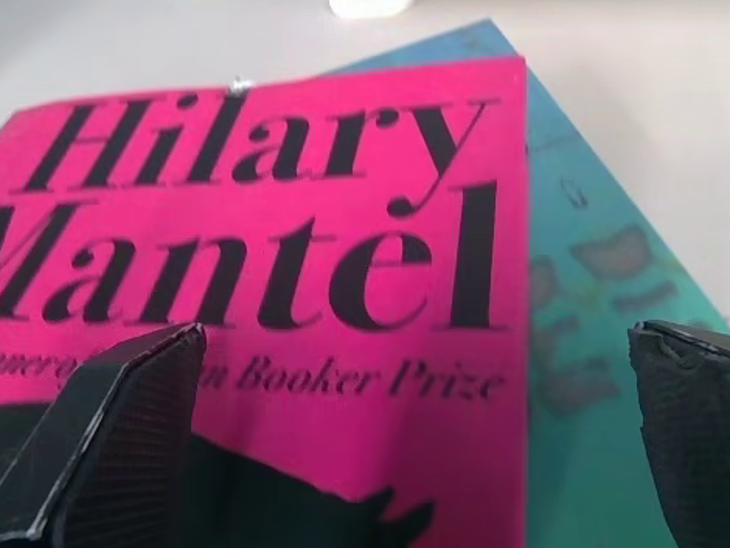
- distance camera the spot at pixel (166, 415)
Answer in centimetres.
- roughly 8cm
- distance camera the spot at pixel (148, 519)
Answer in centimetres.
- roughly 7cm
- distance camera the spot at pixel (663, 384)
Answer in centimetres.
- roughly 9cm
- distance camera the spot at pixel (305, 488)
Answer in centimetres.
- roughly 9cm
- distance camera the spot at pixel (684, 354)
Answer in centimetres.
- roughly 8cm
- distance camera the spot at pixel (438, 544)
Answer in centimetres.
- roughly 9cm
